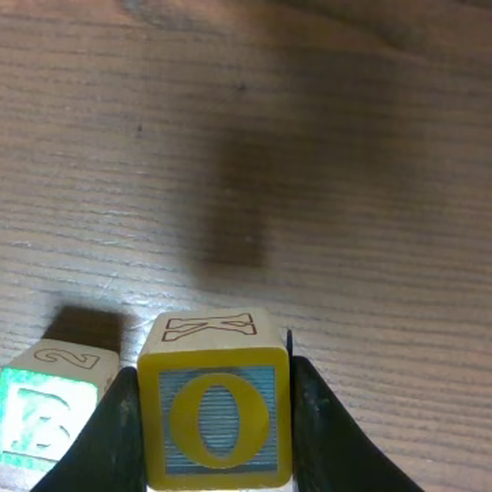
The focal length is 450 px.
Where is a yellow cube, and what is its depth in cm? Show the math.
Position in the image: (215, 360)
Endpoints: (141, 403), (288, 395)
Size in pixels = √((288 - 141)² + (403 - 395)²) = 147 px
Real size ≈ 2.8 cm
Depth = focal length · real size / size in pixels = 450 · 2.8 / 147 = 8.6 cm
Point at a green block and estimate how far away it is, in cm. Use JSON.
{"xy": [45, 402], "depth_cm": 13.1}
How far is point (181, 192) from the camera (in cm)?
15.6
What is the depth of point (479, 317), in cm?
15.5
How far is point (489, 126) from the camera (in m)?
0.151
